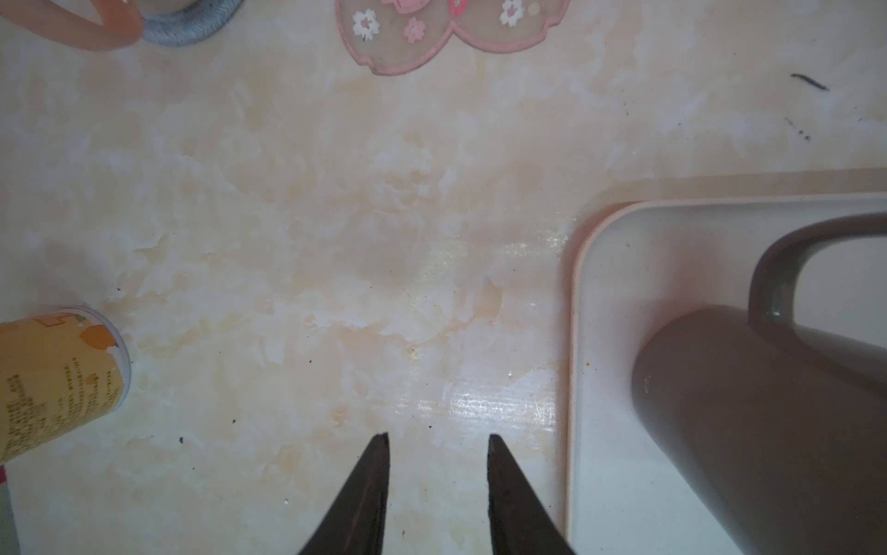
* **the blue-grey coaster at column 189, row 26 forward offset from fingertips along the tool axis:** 0.15 metres
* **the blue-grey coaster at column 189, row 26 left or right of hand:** left
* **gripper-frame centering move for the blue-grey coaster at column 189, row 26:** left: 0.14 metres / up: 0.12 metres
